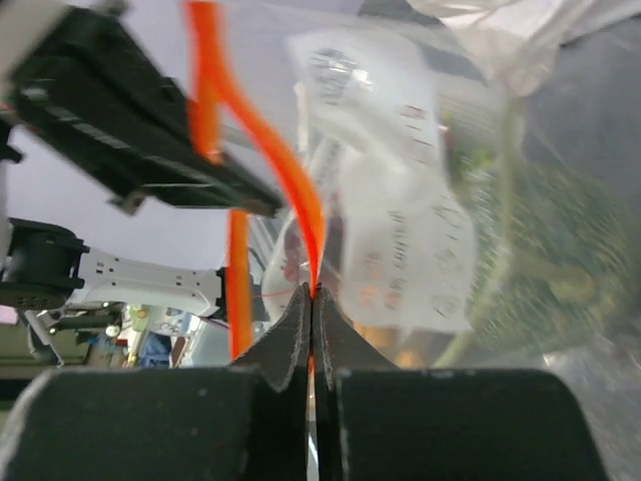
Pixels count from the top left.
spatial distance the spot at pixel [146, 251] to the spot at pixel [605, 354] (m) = 0.86
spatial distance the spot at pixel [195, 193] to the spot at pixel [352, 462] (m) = 0.22
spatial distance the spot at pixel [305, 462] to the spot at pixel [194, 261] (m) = 0.94
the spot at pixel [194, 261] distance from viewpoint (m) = 0.96
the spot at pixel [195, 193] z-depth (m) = 0.23
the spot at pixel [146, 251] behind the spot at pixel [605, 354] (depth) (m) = 0.59
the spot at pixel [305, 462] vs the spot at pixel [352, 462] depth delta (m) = 0.04
